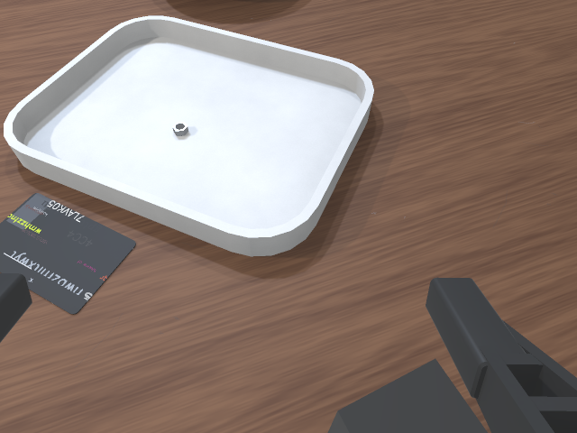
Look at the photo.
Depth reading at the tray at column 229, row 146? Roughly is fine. It's 31 centimeters away.
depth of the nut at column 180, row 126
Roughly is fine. Somewhere near 32 centimeters.
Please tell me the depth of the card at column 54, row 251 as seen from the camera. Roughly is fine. Estimated at 26 centimeters.
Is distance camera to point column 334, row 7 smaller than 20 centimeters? No.
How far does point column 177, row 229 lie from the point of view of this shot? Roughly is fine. Close to 27 centimeters.
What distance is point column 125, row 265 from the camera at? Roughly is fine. Roughly 25 centimeters.
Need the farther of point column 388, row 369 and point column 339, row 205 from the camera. That's point column 339, row 205.
